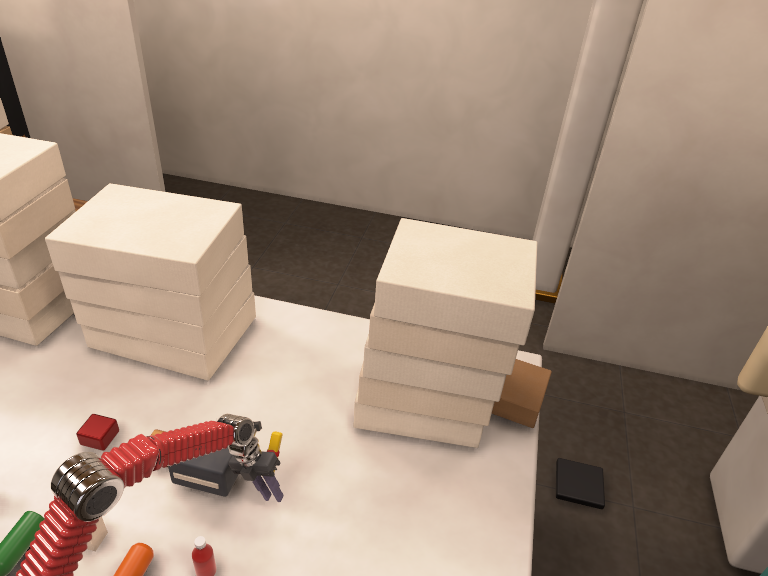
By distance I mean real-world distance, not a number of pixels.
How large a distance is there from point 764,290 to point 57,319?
3275mm

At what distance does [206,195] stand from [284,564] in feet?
12.142

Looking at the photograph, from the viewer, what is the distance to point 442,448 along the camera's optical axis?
6.653 feet

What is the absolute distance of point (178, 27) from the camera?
4345mm

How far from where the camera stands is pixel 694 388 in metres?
3.512

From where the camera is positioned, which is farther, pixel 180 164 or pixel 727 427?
pixel 180 164

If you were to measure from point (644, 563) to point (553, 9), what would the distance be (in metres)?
3.063

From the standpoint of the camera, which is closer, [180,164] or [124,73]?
[124,73]

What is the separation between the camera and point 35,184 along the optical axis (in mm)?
2083

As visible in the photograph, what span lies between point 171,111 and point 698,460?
4.259 meters

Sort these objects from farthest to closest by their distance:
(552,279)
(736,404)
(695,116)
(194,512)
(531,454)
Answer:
1. (552,279)
2. (736,404)
3. (695,116)
4. (531,454)
5. (194,512)

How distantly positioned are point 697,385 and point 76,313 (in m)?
3.225

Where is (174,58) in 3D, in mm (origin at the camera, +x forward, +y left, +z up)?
(4490, 1529, 1675)

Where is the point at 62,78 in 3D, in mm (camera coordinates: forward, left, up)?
(3382, 1767, 1151)

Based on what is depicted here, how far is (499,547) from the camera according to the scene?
1763 mm

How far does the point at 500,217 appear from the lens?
4.617 meters

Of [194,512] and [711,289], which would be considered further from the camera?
[711,289]

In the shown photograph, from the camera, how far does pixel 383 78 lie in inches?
165.79

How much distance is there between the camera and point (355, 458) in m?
1.973

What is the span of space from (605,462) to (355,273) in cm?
196.5

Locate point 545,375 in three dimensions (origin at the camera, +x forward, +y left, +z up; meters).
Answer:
(2.189, -0.575, -0.311)

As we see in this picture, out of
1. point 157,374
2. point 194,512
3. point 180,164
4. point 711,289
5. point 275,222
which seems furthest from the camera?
point 180,164

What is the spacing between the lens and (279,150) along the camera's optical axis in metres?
4.730
